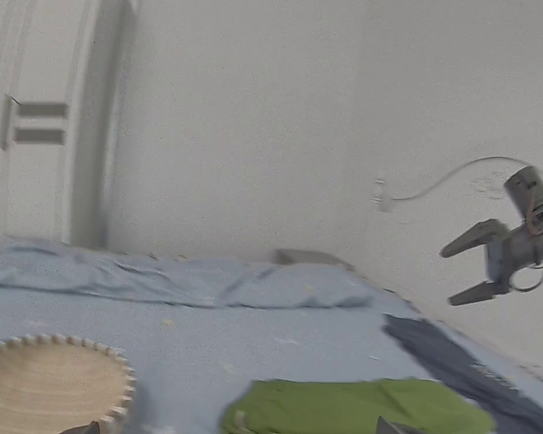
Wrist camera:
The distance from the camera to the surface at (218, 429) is 36.9 centimeters.
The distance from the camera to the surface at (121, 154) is 171.4 centimeters.
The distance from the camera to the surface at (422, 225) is 130.8 centimeters.
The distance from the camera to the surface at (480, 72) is 109.4 centimeters.
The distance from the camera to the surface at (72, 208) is 123.0 centimeters.
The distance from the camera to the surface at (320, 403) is 42.7 centimeters.
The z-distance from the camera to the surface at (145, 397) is 40.2 centimeters.
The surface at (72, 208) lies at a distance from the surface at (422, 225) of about 159.5 centimeters.
